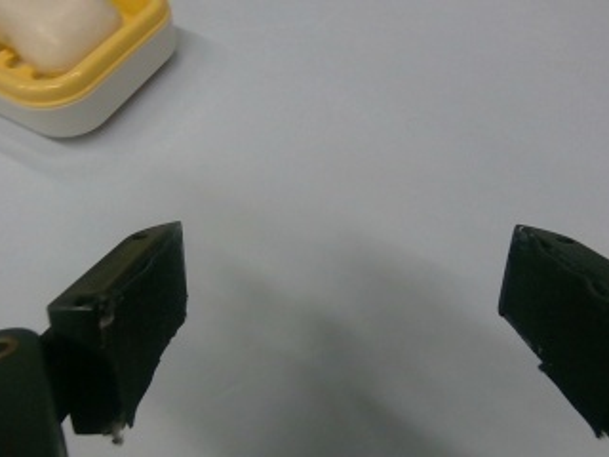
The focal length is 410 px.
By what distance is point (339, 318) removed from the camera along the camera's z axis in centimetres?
17.0

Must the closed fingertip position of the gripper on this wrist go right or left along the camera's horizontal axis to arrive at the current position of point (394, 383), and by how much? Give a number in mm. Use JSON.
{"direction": "right", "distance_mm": 27}

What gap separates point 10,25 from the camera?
0.19 metres

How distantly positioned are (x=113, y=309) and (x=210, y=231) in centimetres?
11.9

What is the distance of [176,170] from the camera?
200 millimetres

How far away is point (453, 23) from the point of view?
0.27 metres

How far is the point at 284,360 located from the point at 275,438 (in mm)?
27

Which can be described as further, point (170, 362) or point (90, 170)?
point (90, 170)

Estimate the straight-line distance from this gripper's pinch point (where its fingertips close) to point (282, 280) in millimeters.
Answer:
68

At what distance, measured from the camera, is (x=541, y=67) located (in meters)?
0.26

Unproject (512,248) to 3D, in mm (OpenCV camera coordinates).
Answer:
(45, 4, 89)

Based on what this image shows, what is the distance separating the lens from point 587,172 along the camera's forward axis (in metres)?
0.22

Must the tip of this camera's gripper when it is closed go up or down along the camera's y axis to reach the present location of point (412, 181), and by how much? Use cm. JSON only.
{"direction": "up", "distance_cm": 3.2}

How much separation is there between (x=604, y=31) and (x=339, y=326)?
10.99 inches

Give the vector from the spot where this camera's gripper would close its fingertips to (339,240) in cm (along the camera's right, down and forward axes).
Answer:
(0.8, -0.3, 7.5)

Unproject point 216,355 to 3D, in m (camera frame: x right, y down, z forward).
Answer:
(-0.034, 0.049, 0.160)

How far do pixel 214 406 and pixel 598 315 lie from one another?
0.13 m

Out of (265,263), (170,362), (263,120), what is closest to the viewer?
(170,362)

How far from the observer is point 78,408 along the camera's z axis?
6.9 cm

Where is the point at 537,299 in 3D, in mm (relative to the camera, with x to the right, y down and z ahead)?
(46, 14, 82)

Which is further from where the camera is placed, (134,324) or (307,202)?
(307,202)

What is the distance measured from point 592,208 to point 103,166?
0.24m

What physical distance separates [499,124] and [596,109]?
6.5 centimetres

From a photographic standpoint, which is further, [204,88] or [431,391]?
[204,88]

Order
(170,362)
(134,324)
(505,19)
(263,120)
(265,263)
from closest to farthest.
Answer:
(134,324) → (170,362) → (265,263) → (263,120) → (505,19)

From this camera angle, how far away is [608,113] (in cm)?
24.1

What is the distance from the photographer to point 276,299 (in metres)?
0.17
